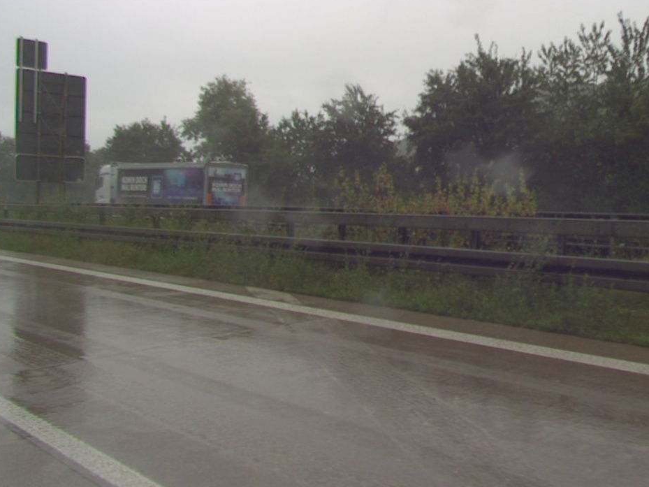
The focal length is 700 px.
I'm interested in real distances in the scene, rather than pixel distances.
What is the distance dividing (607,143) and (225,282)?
2471 cm

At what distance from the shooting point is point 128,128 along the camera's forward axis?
68.7m

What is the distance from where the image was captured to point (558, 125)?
33.9 meters

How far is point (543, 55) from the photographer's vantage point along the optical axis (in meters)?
35.6

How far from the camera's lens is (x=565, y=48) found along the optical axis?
116 feet

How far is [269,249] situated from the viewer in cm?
1145

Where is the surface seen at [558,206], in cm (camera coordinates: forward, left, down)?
(3413, -1186, -175)

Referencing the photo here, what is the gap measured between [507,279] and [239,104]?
55.9m

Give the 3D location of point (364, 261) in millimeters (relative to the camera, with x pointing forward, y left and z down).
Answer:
(9900, -574, 244)

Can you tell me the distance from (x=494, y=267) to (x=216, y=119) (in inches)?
2183

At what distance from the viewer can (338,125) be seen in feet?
151

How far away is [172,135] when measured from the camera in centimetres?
6917

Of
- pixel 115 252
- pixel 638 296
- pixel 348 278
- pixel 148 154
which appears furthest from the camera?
pixel 148 154

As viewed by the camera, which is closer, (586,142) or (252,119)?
(586,142)

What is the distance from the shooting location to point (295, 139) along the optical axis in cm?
5136

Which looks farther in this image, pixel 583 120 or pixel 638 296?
pixel 583 120

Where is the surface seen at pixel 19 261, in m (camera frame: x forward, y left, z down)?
(18.82, 7.39, 0.37)

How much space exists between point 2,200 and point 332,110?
86.2 feet

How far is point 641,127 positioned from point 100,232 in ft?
77.0

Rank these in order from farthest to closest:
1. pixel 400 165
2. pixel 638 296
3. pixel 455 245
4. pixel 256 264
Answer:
pixel 400 165, pixel 256 264, pixel 455 245, pixel 638 296

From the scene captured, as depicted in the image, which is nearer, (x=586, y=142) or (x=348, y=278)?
(x=348, y=278)

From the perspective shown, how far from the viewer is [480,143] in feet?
120

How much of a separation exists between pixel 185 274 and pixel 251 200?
82.9ft
